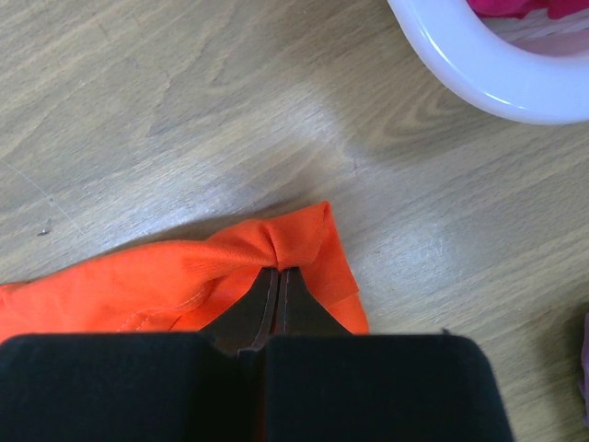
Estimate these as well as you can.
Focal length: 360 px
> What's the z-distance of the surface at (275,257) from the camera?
about 152 mm
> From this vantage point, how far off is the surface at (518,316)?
about 193 mm
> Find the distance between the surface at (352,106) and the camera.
about 178 mm
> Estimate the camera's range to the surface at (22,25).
about 176 mm
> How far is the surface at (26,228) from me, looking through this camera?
about 193 mm
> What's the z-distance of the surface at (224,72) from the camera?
about 177 mm
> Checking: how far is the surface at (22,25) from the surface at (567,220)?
about 291 mm
